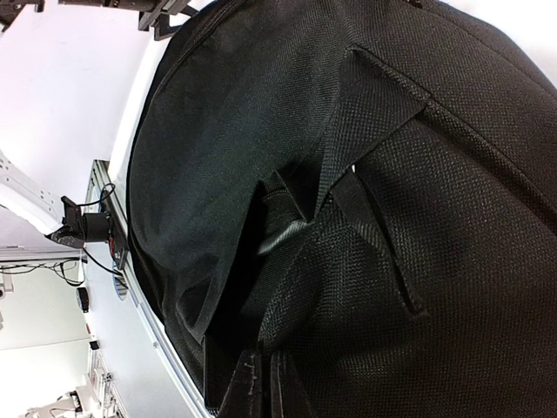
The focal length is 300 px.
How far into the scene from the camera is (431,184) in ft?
0.354

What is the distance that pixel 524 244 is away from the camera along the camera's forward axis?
0.085 m

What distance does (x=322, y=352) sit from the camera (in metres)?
0.110

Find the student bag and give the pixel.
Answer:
(218, 157)

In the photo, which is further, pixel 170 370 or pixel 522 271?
pixel 170 370

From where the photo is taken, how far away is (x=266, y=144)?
178 millimetres

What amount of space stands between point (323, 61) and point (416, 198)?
0.095 m

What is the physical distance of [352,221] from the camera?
0.120 m

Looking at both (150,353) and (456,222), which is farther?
(150,353)

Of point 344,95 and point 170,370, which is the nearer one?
point 344,95

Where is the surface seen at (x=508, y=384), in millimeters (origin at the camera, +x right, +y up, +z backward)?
(89, -66, -75)

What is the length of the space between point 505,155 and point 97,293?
2.830 feet

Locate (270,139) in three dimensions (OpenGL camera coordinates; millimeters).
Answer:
(-1, 42, -177)

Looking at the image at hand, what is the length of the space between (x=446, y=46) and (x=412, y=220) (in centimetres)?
8.7

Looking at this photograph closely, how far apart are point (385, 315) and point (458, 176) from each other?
0.202 feet

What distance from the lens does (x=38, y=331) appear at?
1.265 m

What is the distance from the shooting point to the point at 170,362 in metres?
0.422

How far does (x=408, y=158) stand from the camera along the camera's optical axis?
0.115 metres
